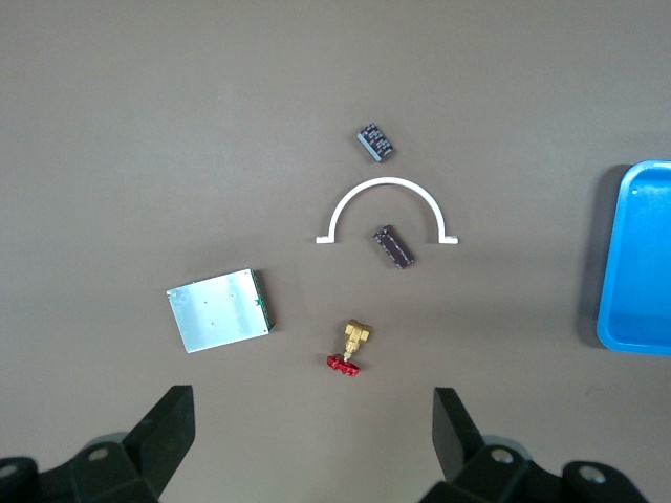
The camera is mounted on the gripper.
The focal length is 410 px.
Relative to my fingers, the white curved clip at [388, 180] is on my right.
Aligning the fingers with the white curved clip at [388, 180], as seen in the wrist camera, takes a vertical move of 0.130m up.
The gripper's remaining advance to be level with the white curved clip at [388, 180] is 0.410m.
